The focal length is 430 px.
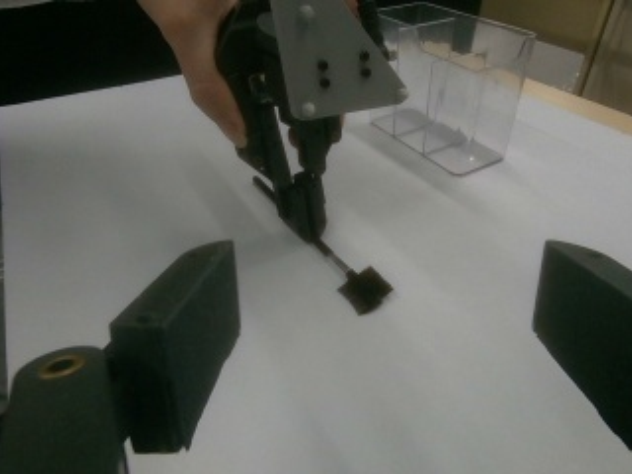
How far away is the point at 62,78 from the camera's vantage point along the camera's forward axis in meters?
1.010

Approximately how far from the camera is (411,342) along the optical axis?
0.733ft

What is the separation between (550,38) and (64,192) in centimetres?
181.4

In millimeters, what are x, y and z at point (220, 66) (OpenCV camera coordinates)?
(-46, -83, 212)

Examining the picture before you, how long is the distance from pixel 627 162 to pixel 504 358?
249 mm

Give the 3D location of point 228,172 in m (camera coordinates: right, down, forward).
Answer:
(-0.071, -0.053, 0.358)

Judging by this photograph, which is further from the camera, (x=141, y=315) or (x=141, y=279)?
(x=141, y=279)

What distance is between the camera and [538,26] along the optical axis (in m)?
1.604

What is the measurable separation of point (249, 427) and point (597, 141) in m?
0.381

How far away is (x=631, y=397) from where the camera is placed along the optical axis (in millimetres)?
68

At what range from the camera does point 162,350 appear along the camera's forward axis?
0.066m

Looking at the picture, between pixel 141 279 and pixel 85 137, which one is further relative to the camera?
pixel 85 137

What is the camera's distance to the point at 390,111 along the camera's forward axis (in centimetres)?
38.4

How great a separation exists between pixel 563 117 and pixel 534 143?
0.231ft

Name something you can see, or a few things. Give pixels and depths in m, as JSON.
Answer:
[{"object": "brush", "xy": [364, 291], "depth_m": 0.250}]

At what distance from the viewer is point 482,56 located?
0.336 meters

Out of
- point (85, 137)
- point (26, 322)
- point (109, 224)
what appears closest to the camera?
point (26, 322)

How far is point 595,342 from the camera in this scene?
76 millimetres
